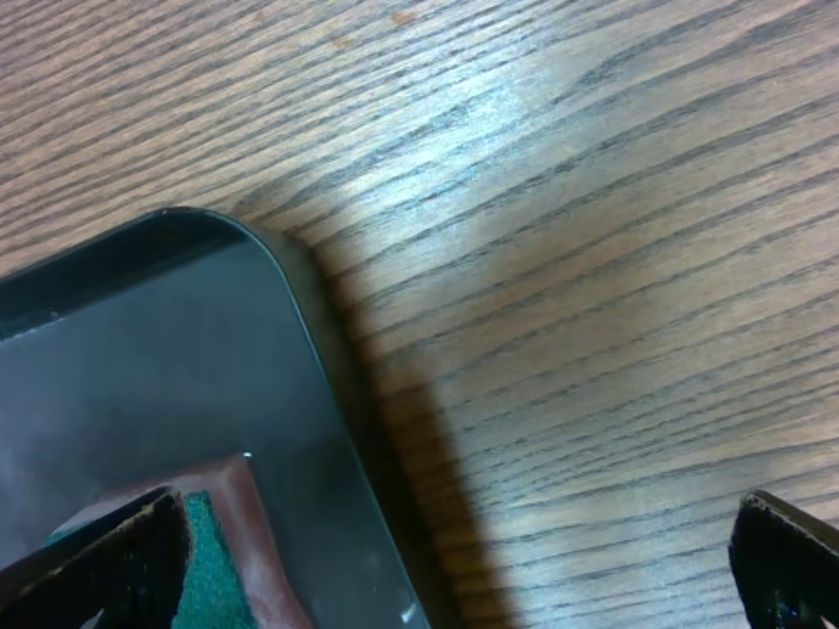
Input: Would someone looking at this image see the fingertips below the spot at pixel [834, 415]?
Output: Yes.
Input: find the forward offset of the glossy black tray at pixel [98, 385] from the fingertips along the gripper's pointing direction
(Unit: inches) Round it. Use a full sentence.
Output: Along the tool axis, the glossy black tray at pixel [98, 385] sits beyond the tool tip by 3 inches.
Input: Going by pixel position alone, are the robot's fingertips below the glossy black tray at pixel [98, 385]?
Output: Yes.
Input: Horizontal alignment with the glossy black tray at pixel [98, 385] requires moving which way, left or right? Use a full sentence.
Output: The lateral correction needed for the glossy black tray at pixel [98, 385] is to the left.
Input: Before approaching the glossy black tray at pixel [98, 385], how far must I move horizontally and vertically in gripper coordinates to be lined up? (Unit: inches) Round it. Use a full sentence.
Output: To line the gripper up with the glossy black tray at pixel [98, 385] in its own frame, it should move 5 inches to the left and 1 inch down.
